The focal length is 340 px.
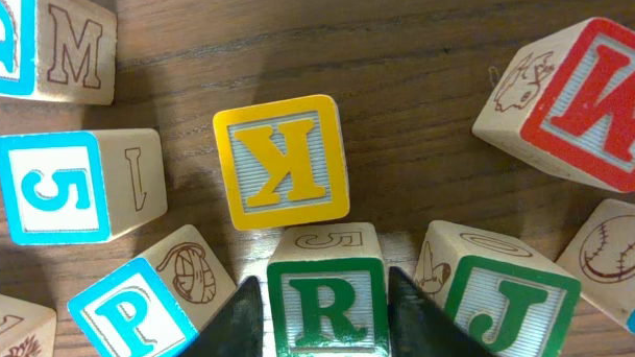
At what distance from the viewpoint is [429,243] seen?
10.7cm

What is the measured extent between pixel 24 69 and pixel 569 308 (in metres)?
0.147

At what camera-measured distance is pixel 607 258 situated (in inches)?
3.66

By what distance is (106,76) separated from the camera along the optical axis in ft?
0.356

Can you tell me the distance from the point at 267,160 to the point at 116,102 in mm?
69

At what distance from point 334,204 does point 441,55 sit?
0.059 meters

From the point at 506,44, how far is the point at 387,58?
0.036 meters

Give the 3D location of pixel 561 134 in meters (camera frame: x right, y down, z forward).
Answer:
(0.055, -0.010, 0.075)

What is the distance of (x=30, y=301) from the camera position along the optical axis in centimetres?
12.9

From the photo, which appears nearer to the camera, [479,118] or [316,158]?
[316,158]

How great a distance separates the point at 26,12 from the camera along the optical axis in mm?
82

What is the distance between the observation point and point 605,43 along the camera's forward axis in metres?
0.072

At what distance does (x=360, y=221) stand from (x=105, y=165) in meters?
0.077

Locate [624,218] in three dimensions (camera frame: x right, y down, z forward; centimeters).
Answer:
(8.6, 1.1, 9.5)

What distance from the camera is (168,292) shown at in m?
0.090

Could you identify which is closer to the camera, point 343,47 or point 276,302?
point 276,302

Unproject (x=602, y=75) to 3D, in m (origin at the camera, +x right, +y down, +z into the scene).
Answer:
(0.062, -0.022, 0.073)

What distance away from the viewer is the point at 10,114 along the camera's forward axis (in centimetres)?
11.8

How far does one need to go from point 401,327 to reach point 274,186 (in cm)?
4.4

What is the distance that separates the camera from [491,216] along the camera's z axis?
0.361ft
